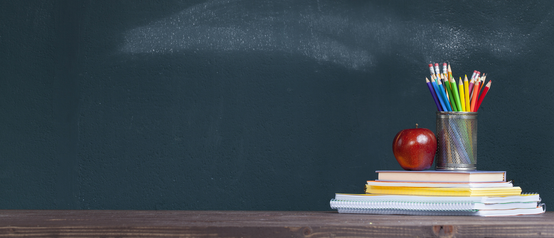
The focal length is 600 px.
Q: What distance is there between the stacked notebook at pixel (440, 195) and the yellow pencil at pixel (466, 93) (millimeters)?
A: 199
Q: Depth reading at the spiral notebook at pixel (439, 205) (millimeters)?
A: 937
Q: Checking: how far is the yellow notebook at pixel (444, 191) from my camera right now (millimeters)?
A: 949
Q: I'd like the distance from the camera to the stacked notebook at pixel (440, 195). (Unit: millimeters)
A: 949
Q: How far is the surface at (170, 12) from me, looking through this camera (millimeters)?
A: 1232
Q: Estimate the camera's range to the red apple. (Unit: millimeters)
A: 995
Q: Find the depth of the perforated metal cup. (Unit: millimeters)
A: 1018
Q: Can you tell how far the surface at (197, 97) is from the camera (millimeters)?
A: 1223
